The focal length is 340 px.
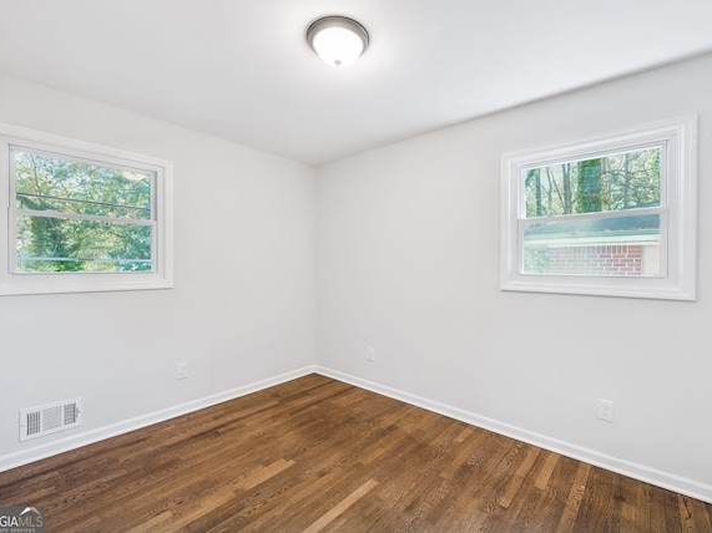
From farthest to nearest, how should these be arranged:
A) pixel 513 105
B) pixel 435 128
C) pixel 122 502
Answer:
pixel 435 128 > pixel 513 105 > pixel 122 502

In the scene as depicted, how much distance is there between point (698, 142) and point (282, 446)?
3175 mm

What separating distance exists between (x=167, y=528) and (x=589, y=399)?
2535 millimetres

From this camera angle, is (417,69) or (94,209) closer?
(417,69)

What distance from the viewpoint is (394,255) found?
3.30 metres

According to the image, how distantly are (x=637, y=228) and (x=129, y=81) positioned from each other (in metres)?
3.39

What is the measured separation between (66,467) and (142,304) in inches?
43.9

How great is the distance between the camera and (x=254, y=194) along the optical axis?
3.48m

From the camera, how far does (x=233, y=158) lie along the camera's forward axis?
330 centimetres

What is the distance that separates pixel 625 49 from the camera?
1810mm

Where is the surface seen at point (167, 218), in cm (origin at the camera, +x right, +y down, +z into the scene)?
(-156, -40, 286)

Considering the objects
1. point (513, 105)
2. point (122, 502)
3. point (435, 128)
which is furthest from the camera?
point (435, 128)

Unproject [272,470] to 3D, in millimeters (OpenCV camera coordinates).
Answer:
(-520, 1274, 2145)

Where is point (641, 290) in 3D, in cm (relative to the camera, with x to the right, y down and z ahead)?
(174, 15, 203)

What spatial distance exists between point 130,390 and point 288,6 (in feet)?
9.19

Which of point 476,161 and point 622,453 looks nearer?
point 622,453

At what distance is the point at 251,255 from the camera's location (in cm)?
346

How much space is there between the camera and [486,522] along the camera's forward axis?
66.9 inches

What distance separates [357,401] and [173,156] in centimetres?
269

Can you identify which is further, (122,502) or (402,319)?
(402,319)

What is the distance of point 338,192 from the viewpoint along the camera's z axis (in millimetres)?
3820

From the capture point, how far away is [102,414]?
99.7 inches

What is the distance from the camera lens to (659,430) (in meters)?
1.97
